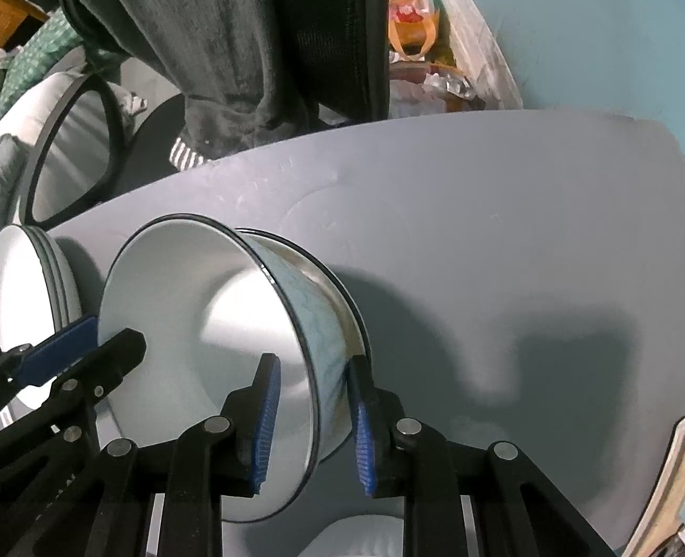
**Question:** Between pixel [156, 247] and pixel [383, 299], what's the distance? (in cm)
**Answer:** 10.8

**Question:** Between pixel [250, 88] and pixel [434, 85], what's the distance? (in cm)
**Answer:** 40.7

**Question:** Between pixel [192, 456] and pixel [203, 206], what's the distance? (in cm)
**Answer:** 15.3

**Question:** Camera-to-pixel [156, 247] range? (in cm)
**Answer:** 11.2

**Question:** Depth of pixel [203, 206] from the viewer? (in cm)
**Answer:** 17.8

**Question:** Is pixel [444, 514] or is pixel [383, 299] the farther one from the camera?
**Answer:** pixel [383, 299]

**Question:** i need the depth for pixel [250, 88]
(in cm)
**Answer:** 29.5

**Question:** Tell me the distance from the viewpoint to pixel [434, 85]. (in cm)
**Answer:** 53.5

